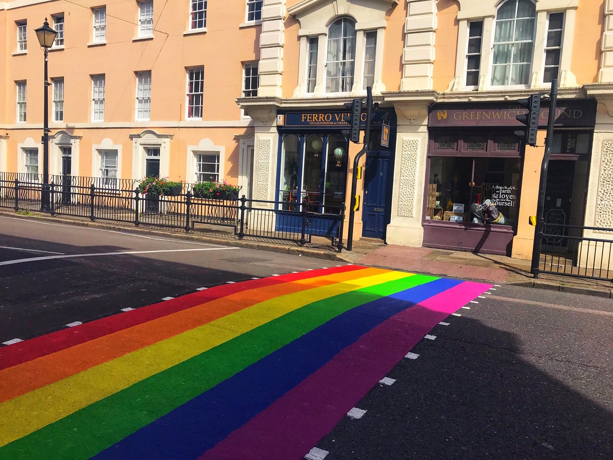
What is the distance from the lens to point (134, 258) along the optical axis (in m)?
10.1

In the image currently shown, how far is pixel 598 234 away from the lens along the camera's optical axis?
12.2m

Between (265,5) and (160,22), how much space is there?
18.0 ft

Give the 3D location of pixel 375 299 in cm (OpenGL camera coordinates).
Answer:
(110, -111, -783)

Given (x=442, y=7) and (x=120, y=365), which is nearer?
(x=120, y=365)

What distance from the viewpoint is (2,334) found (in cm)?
541

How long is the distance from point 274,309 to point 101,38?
19884 millimetres

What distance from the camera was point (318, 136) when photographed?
53.8ft

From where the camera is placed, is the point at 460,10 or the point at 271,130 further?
the point at 271,130

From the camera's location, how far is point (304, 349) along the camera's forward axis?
5.32 m

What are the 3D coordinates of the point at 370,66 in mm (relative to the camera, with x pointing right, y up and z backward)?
(2025, 5167, -15500)

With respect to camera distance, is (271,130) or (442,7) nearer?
(442,7)

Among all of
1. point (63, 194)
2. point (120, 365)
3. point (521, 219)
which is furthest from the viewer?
point (63, 194)

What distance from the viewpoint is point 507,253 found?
1357 centimetres

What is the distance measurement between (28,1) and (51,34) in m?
9.16

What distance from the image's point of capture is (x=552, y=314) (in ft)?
25.3

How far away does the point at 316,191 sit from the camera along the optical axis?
1658 cm

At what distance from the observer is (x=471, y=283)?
10203 millimetres

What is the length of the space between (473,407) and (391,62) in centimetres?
1267

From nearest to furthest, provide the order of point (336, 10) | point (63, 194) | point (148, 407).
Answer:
point (148, 407) → point (336, 10) → point (63, 194)

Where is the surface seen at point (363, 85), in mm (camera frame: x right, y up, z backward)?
(1809, 4584, -15578)

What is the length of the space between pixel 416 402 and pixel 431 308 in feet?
11.2

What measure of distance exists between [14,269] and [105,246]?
3174 millimetres
